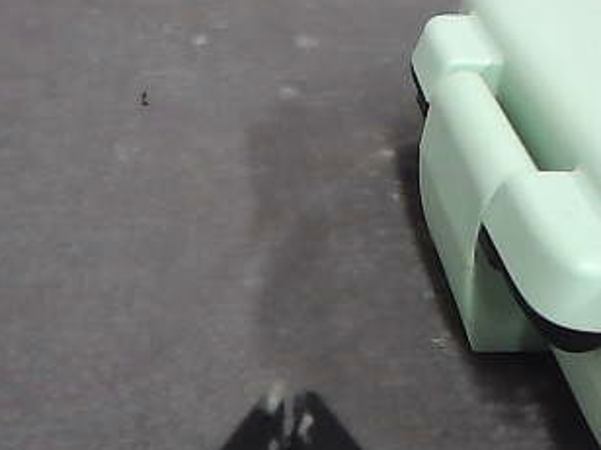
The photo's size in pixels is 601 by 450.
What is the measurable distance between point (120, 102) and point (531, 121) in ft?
0.77

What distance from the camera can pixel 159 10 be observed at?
0.56 m

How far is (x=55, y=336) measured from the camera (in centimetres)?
30.6

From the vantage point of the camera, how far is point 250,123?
44.4cm

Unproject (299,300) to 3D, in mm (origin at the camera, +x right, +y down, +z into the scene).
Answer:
(0, 28, 331)

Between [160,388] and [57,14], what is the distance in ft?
1.09

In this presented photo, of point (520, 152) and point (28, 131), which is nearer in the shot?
point (520, 152)

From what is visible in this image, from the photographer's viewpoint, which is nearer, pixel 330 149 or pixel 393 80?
pixel 330 149

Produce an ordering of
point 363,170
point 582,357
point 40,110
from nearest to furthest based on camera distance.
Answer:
point 582,357 < point 363,170 < point 40,110

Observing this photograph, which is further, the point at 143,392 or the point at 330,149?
the point at 330,149

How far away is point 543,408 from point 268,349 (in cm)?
9.3

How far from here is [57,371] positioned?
0.29 meters

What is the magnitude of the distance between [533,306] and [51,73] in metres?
0.33

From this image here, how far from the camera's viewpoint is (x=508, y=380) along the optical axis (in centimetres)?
30.2

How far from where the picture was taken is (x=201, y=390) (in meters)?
0.29

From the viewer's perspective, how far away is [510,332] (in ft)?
0.97

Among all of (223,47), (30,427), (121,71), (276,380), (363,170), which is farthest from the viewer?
(223,47)

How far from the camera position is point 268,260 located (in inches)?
13.80

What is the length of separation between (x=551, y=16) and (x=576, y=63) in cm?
4.3

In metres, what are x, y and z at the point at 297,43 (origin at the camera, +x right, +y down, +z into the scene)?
(-0.002, -0.110, 0.533)

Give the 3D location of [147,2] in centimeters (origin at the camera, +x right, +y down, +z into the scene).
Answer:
(-9.9, -14.4, 57.2)

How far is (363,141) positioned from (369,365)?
0.16 meters

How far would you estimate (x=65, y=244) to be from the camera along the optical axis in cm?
35.1
